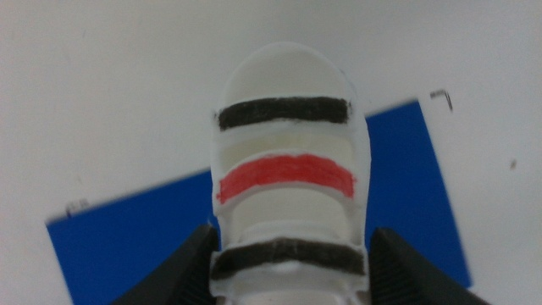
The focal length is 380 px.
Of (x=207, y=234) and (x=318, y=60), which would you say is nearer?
(x=207, y=234)

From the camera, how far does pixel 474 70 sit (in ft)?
0.64

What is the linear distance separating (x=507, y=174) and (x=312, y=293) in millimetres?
152

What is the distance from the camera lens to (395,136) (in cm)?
19.7

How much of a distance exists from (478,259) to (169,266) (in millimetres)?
174

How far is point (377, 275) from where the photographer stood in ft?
0.35

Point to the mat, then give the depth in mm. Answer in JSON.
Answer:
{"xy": [128, 246], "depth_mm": 198}

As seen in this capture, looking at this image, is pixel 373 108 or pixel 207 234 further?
pixel 373 108

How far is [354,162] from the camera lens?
19.5 centimetres

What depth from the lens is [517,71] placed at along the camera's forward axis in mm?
195

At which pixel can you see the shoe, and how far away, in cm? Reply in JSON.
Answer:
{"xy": [287, 161], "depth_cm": 10.9}

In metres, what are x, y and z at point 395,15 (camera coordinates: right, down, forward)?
(0.063, -0.069, 0.195)

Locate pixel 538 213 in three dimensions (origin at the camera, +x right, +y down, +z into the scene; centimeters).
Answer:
(13.8, 3.2, 19.8)

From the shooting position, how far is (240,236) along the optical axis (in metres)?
0.10

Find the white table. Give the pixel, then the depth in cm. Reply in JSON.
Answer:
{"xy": [102, 85], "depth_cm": 19.6}

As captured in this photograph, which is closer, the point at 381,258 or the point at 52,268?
the point at 381,258

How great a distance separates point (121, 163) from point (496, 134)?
0.633 ft

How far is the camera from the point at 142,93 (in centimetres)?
19.7

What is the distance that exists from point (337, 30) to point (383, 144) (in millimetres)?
63

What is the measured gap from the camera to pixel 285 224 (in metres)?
0.10
